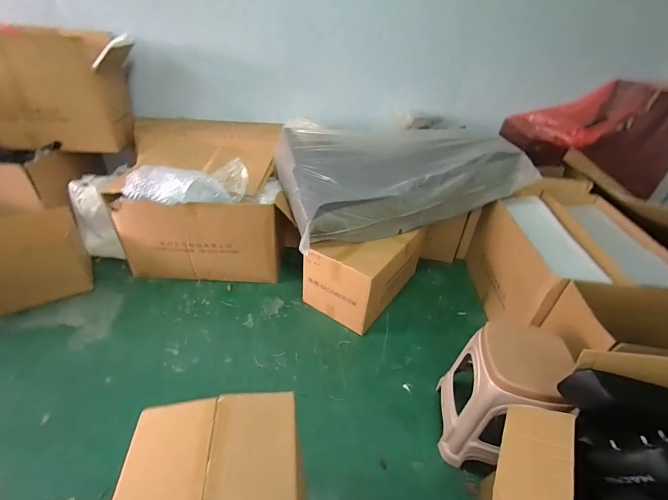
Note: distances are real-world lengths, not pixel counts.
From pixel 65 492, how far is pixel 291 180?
4.619ft

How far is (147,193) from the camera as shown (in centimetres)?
146.2

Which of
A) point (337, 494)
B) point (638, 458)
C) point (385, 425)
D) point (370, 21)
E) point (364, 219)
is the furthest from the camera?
point (370, 21)

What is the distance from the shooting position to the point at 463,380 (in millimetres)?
1245

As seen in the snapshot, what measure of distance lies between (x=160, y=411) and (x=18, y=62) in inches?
66.71

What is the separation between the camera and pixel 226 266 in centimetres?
176.3

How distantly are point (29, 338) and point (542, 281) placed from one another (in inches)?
86.55

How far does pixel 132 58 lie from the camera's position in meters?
1.820

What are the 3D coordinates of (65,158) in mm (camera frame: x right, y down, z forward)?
(-1350, -459, 1699)

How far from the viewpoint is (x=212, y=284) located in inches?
71.37

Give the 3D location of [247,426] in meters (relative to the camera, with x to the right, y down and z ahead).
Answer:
(-0.198, 0.404, 0.772)

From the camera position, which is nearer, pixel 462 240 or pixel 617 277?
pixel 617 277

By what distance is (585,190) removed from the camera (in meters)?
1.892

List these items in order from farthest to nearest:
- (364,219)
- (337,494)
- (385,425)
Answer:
1. (364,219)
2. (385,425)
3. (337,494)

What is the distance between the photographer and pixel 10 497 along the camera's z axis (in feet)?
3.514

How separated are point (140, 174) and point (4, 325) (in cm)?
91.2

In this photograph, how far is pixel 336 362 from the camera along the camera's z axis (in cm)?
152.9

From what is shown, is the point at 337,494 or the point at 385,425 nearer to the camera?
the point at 337,494

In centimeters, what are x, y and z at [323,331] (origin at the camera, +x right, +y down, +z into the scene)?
(-5.3, 39.8, 164.6)

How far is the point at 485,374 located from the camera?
3.482ft

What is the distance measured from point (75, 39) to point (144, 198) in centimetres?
80.5

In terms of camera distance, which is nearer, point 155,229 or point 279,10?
point 155,229

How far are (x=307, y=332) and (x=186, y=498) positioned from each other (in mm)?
993
